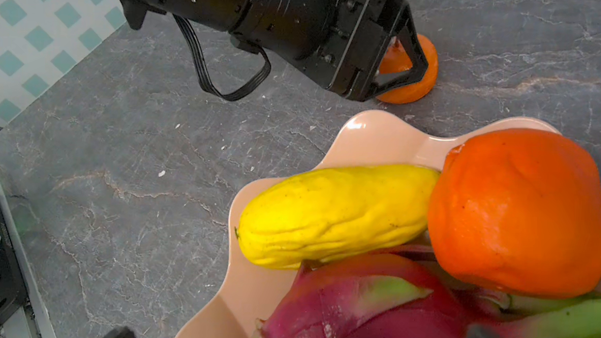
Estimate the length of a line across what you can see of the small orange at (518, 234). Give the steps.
Real span: about 6.8 cm
Edge pixels: (510, 292), (534, 129)
Span in pixels = sqrt((534 - 510)^2 + (292 - 129)^2) = 165 px
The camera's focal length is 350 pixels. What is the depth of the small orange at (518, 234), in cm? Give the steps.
Depth = focal length * real span / span in pixels = 350 * 6.8 / 165 = 14.4 cm
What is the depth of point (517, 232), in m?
0.14
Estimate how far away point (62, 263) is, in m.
0.34
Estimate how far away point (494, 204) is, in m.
0.14
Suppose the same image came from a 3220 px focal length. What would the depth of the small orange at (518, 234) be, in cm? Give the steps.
Depth = focal length * real span / span in pixels = 3220 * 6.8 / 165 = 132.7 cm
